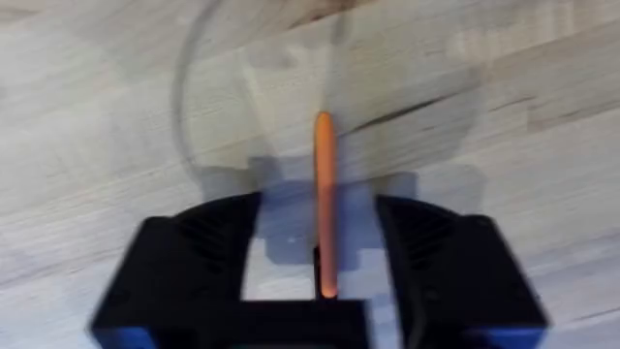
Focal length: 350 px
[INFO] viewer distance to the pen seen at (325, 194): 19.8 cm
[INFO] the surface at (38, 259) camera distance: 21.7 cm
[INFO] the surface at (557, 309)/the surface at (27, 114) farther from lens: the surface at (557, 309)
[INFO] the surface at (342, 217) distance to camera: 21.1 cm
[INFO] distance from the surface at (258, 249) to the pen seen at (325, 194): 5.7 cm
